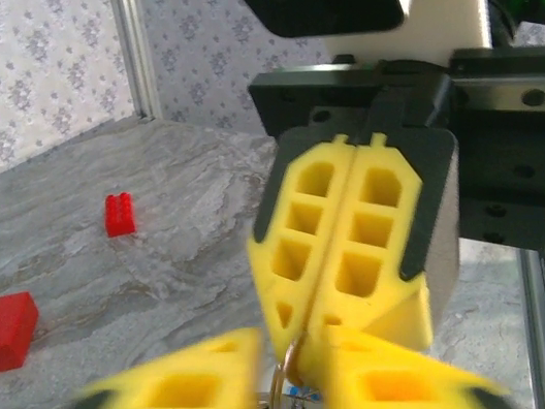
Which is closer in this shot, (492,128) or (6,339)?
(492,128)

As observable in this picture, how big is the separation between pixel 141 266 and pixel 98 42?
0.536 meters

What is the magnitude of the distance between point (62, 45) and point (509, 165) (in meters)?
0.774

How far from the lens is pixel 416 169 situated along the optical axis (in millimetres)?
101

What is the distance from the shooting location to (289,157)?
0.120 m

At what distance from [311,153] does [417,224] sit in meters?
0.037

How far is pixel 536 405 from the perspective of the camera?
0.945 feet

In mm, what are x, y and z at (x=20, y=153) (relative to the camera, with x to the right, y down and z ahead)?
(-413, -84, 666)

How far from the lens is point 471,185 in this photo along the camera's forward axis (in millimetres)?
133

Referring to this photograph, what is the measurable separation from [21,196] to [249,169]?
0.323m

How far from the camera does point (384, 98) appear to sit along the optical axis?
4.45 inches

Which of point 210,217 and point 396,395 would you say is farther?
point 210,217

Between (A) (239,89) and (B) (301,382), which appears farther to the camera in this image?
(A) (239,89)

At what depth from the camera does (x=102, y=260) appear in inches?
17.60

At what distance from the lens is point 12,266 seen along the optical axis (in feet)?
1.455

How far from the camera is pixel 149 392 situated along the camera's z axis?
6.6 cm

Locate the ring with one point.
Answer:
(278, 386)

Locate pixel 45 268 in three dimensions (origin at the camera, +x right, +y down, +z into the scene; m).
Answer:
(-0.243, 0.068, 0.439)
